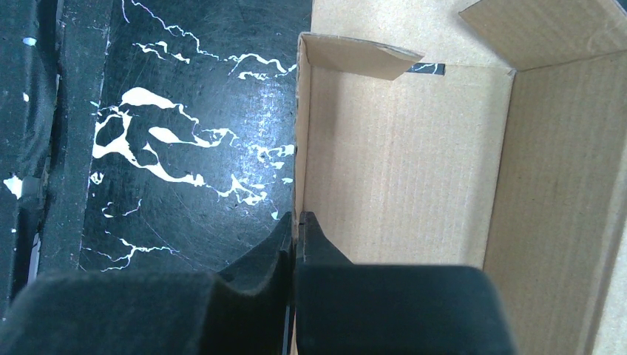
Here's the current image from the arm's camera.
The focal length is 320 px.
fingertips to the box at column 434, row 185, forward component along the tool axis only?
0.9 cm
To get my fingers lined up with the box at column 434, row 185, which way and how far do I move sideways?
6.3 cm to the right
